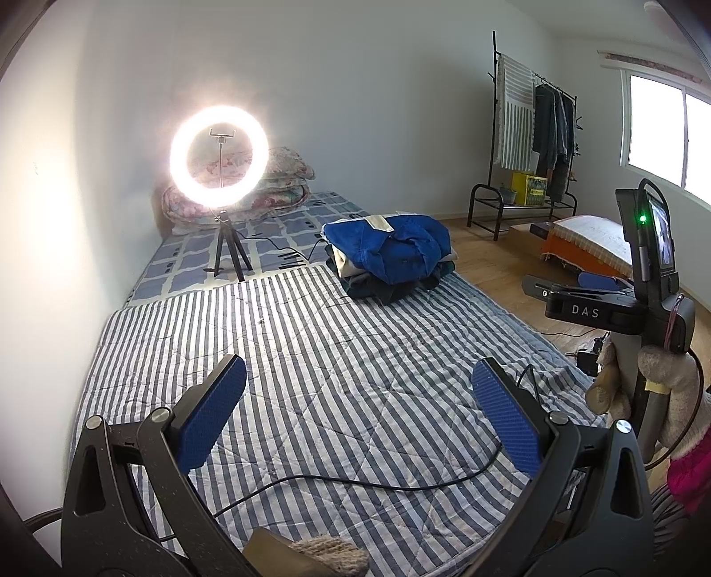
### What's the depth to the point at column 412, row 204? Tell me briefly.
Somewhere near 2162 millimeters.

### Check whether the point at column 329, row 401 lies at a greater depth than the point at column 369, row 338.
no

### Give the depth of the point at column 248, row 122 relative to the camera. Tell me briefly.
It's 649 millimeters away.

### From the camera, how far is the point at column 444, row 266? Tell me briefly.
I'd say 712 millimeters.

